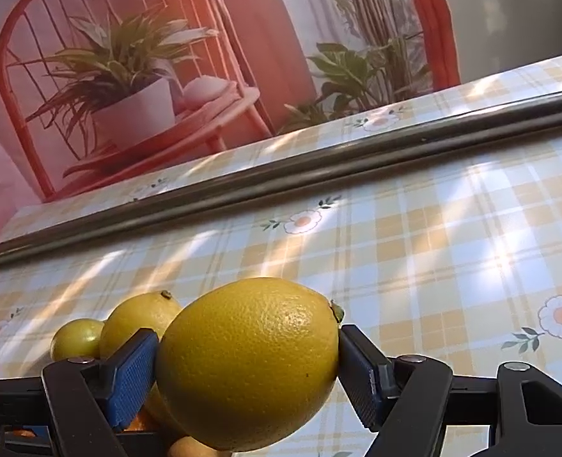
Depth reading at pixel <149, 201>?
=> The range from the camera to pixel <149, 201> is 451 millimeters.
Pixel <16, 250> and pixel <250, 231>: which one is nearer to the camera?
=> Depth-wise, of pixel <16, 250> and pixel <250, 231>, the nearer is pixel <250, 231>.
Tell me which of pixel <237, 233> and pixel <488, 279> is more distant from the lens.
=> For pixel <237, 233> versus pixel <488, 279>, the deeper object is pixel <237, 233>.
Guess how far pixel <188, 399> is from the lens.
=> From the lens, pixel <188, 399> is about 113 millimeters away.
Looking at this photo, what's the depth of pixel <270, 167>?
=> Along the camera's viewing axis, pixel <270, 167> is 415 millimeters out.
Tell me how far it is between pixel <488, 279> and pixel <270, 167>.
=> The distance separating pixel <488, 279> and pixel <270, 167> is roughly 220 millimeters.
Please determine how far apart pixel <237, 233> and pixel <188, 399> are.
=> The 3D distance between pixel <237, 233> and pixel <188, 399> comes to 291 millimeters.
